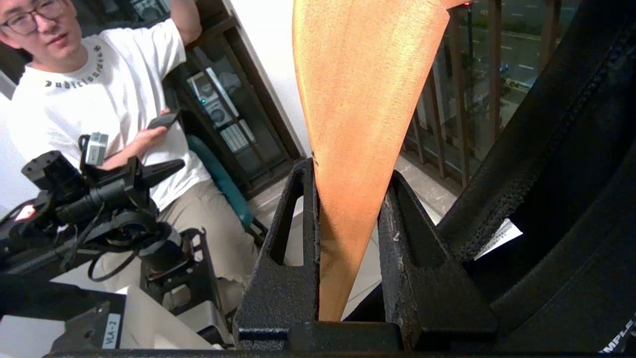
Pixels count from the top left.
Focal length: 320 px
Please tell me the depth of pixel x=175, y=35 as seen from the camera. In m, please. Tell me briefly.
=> The scene depth at pixel x=175, y=35 is 1.07 meters.
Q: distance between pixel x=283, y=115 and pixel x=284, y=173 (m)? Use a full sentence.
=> In the real scene, pixel x=283, y=115 and pixel x=284, y=173 are separated by 0.33 meters, point to point.
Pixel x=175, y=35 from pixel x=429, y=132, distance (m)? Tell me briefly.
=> Pixel x=175, y=35 and pixel x=429, y=132 sit about 0.97 meters from each other.
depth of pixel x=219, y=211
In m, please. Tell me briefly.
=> Measured from the camera, pixel x=219, y=211 is 1.08 meters away.
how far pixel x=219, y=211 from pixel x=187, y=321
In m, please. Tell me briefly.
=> The Euclidean distance from pixel x=219, y=211 to pixel x=187, y=321 measures 0.56 meters.
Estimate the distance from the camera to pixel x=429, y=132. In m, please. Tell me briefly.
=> The camera sees pixel x=429, y=132 at a depth of 1.24 meters.
